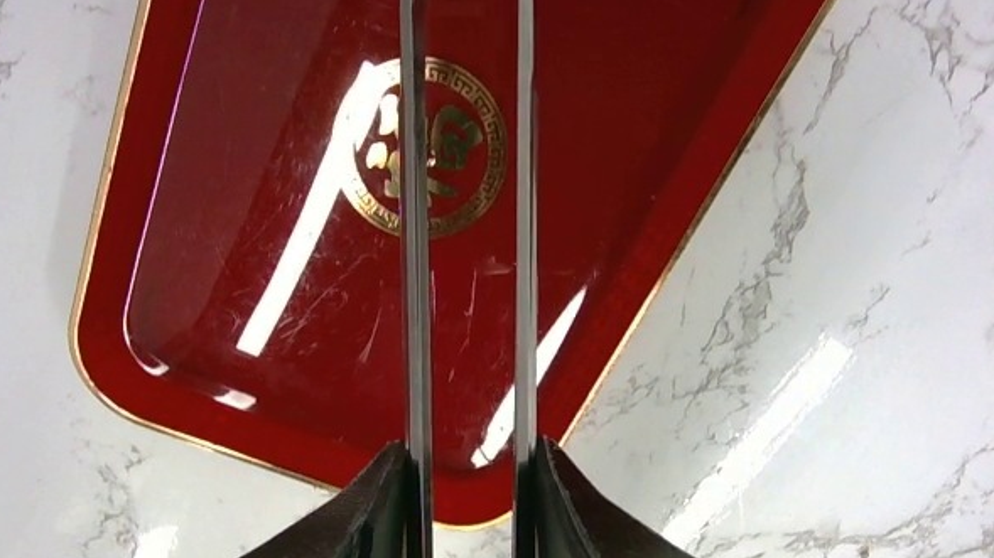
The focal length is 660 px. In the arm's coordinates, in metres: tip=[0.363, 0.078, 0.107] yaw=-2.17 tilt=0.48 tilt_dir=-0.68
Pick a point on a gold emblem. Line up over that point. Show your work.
Gold emblem: pixel (464, 127)
Spot straight below the gripper: (462, 323)
Error right in the image ≈ 0.001 m
Error up in the image ≈ 0.065 m
Image right, in the arm's axes = (cos(yaw), sin(yaw)) = (cos(-2.17), sin(-2.17)) = (-0.564, -0.826)
Image up, in the arm's axes = (-sin(yaw), cos(yaw)) = (0.826, -0.564)
Move = error right * image right + error up * image up = 0.001 * (-0.564, -0.826) + 0.065 * (0.826, -0.564) = (0.053, -0.037) m
Target = tip + move = (0.363, 0.078) + (0.053, -0.037) = (0.416, 0.041) m
Length of the move = sqrt(0.053^2 + (-0.037)^2) = 0.065 m
Lined up before the move (within 0.02 m)? 0.065 >= 0.02, so no
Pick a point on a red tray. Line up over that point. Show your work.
Red tray: pixel (237, 312)
Spot straight below the gripper: (462, 323)
Error right in the image ≈ -0.079 m
Error up in the image ≈ 0.005 m
Image right, in the arm's axes = (cos(yaw), sin(yaw)) = (cos(-2.17), sin(-2.17)) = (-0.564, -0.826)
Image up, in the arm's axes = (-sin(yaw), cos(yaw)) = (0.826, -0.564)
Move = error right * image right + error up * image up = -0.079 * (-0.564, -0.826) + 0.005 * (0.826, -0.564) = (0.049, 0.062) m
Target = tip + move = (0.363, 0.078) + (0.049, 0.062) = (0.412, 0.140) m
Length of the move = sqrt(0.049^2 + 0.062^2) = 0.079 m
Lined up before the move (within 0.02 m)? 0.079 >= 0.02, so no
